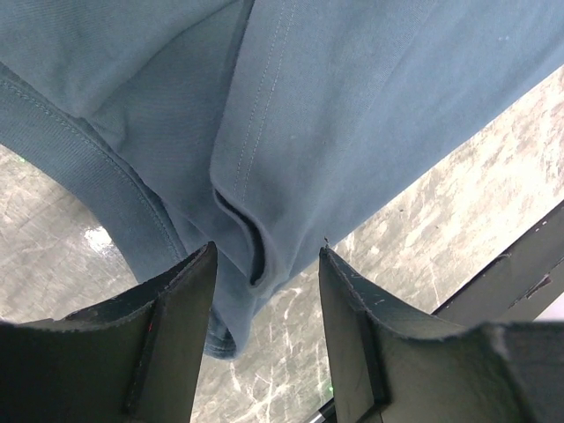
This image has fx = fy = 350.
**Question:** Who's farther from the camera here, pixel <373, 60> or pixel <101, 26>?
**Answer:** pixel <373, 60>

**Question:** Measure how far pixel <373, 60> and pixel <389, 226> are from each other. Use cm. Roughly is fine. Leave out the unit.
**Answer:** 12

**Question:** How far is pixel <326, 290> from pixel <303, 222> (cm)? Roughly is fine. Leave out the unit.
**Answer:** 7

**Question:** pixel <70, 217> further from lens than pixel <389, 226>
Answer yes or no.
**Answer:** No.

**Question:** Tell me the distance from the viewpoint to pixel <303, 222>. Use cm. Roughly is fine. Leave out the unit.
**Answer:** 20

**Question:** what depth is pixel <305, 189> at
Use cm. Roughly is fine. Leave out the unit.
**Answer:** 19

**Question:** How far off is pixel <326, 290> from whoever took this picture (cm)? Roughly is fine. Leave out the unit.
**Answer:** 13

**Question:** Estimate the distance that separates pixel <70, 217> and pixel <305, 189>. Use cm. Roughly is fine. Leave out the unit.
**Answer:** 12

